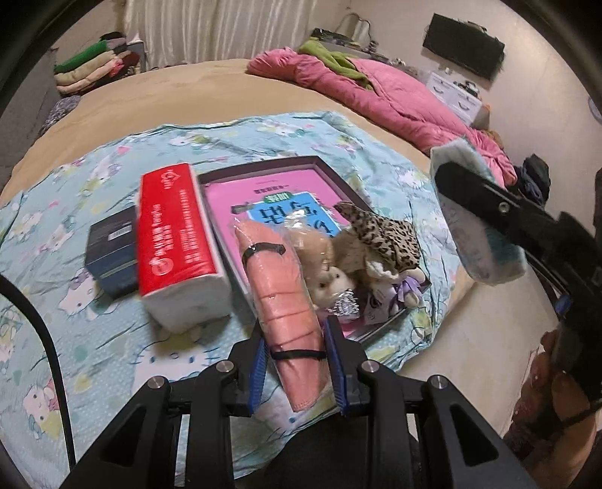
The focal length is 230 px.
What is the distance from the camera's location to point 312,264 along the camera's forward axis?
20.6 cm

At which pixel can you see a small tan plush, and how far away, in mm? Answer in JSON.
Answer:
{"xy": [327, 275], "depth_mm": 216}

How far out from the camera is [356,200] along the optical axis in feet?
1.188

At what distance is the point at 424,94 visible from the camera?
73.3 cm

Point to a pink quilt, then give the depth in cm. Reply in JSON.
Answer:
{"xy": [376, 90], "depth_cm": 75.6}

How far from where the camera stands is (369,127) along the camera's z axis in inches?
25.71

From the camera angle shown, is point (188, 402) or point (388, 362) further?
point (388, 362)

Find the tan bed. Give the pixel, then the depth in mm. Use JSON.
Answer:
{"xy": [226, 83], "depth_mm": 721}

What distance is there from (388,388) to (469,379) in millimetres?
1050

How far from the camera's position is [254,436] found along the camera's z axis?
0.590 feet

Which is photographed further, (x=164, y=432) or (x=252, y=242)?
(x=252, y=242)

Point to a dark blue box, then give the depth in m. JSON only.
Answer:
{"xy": [113, 256], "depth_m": 0.188}

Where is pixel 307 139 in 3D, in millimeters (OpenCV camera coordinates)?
(21, -297, 499)

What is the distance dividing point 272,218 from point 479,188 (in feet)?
0.909

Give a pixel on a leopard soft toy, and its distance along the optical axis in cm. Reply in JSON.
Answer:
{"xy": [384, 241], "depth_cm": 21.3}

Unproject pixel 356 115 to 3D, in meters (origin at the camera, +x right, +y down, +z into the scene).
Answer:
(0.207, -0.535, 0.696)

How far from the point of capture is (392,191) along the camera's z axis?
43.3cm

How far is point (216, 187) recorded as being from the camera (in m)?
0.329

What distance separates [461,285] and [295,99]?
780 mm

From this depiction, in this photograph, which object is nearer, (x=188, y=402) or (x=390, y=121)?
(x=188, y=402)

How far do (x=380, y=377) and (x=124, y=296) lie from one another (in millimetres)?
290

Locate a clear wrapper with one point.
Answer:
(286, 297)

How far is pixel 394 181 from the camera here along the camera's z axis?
0.456m
